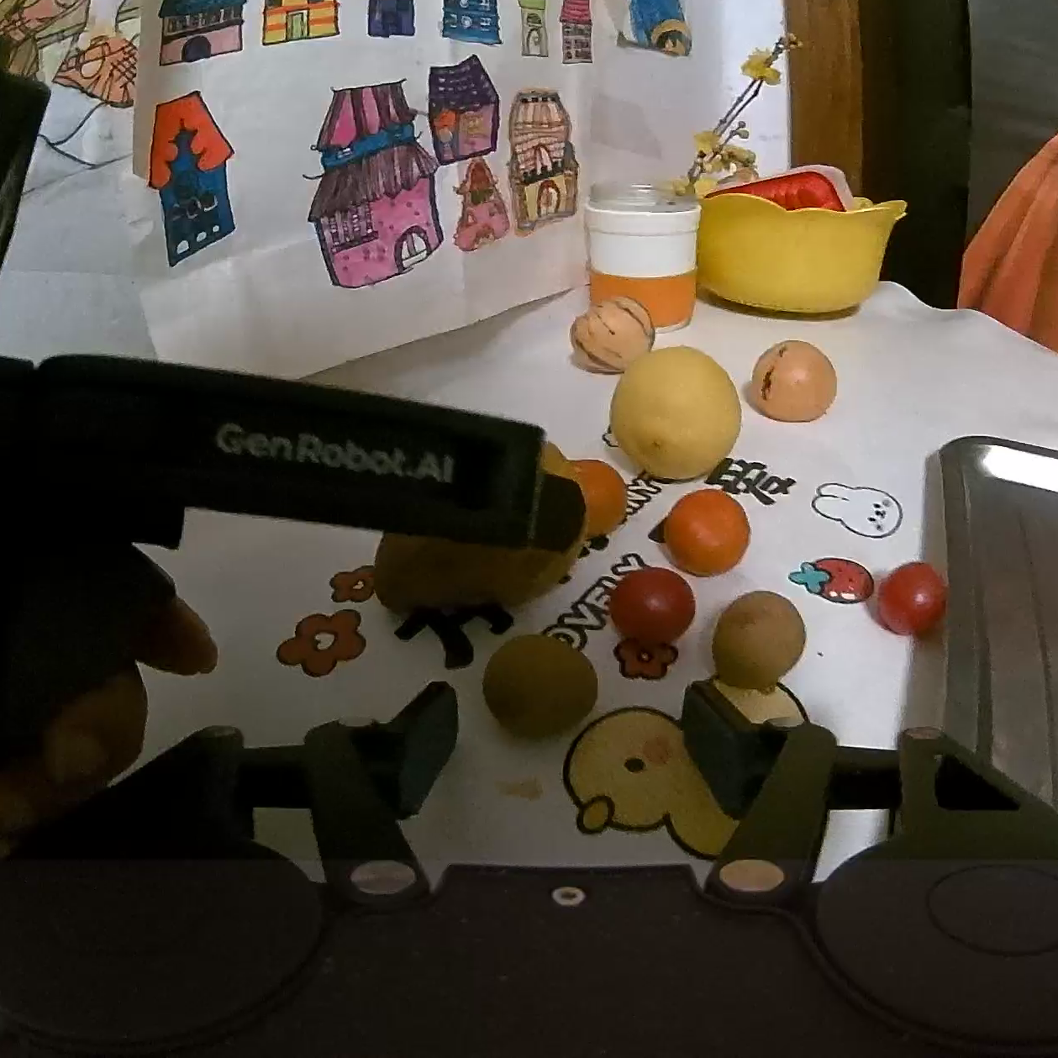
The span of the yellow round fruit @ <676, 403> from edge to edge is 5.4 centimeters.
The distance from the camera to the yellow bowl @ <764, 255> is 42.1 centimeters.
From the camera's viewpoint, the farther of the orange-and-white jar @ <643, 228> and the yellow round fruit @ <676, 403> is the orange-and-white jar.
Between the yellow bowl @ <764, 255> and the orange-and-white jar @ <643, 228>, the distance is 10.1 centimeters.
